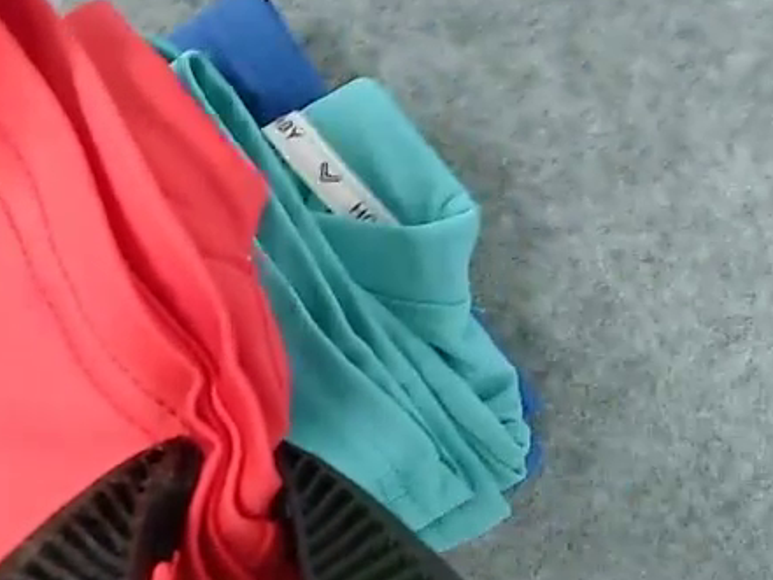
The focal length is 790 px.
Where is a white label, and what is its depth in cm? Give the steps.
Position in the image: (316, 163)
Opposite edges: (279, 119), (370, 224)
Apparent span = √((370 − 279)² + (224 − 119)²) = 139 px
Actual span ≈ 3.4 cm
Depth = focal length × actual span / apparent span = 790 × 3.4 / 139 = 19.3 cm
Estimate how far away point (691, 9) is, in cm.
23.4
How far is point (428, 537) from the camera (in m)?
0.209
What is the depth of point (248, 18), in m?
0.203
